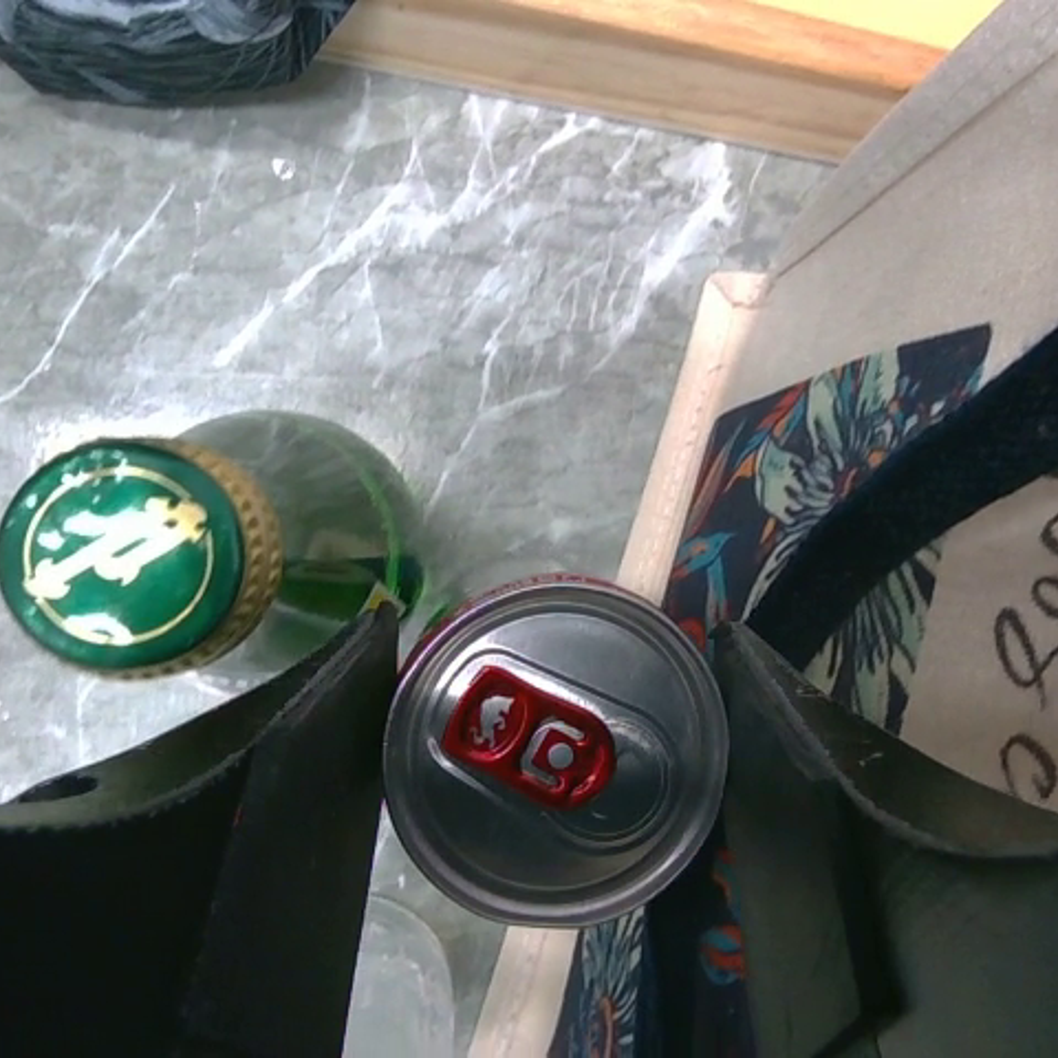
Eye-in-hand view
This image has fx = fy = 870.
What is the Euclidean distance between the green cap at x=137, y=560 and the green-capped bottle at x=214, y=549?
About 0.8 cm, straight-line.
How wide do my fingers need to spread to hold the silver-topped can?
About 5.0 cm across.
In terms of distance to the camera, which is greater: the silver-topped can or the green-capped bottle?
The silver-topped can, I'd say.
